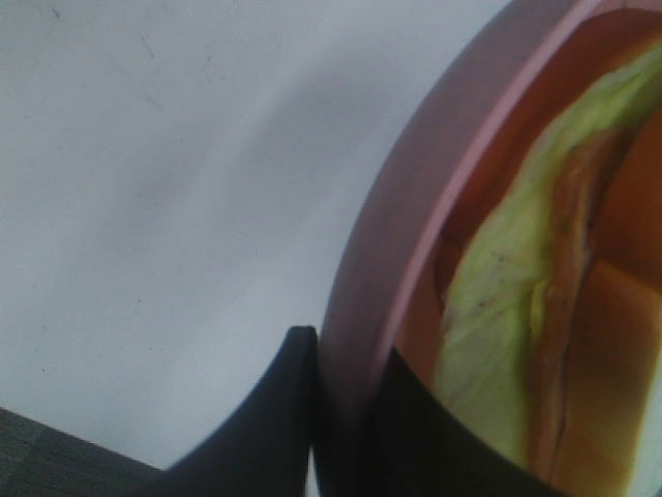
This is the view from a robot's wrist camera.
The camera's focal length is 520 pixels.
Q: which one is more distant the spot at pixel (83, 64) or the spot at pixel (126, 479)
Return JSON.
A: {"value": "spot at pixel (126, 479)"}
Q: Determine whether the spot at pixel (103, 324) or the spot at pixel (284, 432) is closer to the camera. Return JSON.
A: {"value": "spot at pixel (284, 432)"}
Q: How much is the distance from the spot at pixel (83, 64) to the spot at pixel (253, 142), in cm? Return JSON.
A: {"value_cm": 10.0}
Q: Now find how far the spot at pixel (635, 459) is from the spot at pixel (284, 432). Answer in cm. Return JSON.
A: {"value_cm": 9.7}
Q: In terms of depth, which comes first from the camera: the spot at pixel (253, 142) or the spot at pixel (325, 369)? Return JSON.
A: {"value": "spot at pixel (325, 369)"}
